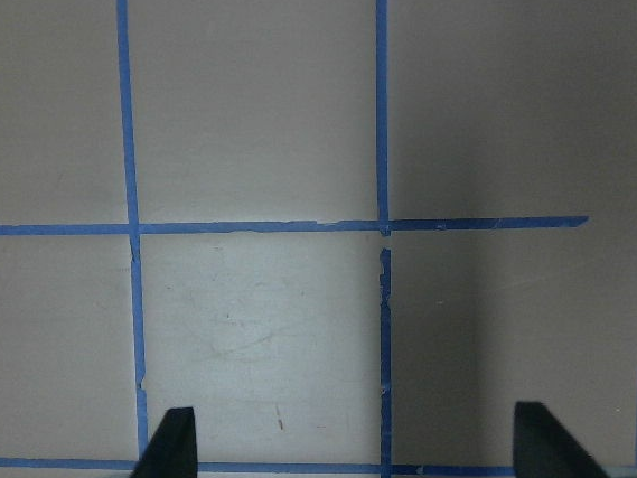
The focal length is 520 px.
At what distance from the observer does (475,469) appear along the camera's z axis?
1.679 ft

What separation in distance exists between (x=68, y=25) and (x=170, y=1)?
101 mm

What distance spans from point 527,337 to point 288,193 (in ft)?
0.868

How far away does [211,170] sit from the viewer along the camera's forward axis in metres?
0.492

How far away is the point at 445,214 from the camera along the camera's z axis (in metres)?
0.487

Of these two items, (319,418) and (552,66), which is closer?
(552,66)

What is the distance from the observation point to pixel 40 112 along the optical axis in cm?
49.3

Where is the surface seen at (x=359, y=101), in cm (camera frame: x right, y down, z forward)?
(3.8, -12.8, 47.9)

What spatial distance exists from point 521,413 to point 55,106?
19.57 inches

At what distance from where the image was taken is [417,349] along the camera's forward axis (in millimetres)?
502

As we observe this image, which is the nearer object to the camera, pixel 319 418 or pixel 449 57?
pixel 449 57

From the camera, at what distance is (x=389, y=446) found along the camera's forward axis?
0.513 metres

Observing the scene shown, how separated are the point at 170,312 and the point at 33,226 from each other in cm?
15.9

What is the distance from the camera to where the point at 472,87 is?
47.4 centimetres

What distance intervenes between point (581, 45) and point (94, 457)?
61.3cm

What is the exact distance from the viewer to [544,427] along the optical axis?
0.425 feet

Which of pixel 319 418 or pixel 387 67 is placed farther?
pixel 319 418

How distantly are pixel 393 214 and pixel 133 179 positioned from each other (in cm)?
25.1

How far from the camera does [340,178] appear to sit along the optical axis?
487mm

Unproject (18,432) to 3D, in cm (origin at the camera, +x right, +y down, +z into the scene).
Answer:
(-30.7, 19.8, 52.8)

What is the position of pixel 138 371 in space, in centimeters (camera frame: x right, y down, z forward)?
(-17.9, 13.1, 51.6)
